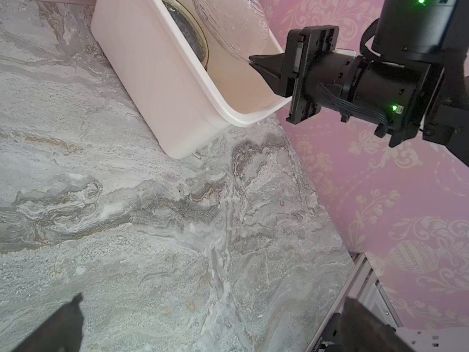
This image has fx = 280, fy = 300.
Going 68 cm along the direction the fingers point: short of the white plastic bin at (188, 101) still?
No.
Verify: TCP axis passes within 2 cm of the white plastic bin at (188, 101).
No.
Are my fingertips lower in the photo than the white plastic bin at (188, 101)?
Yes.
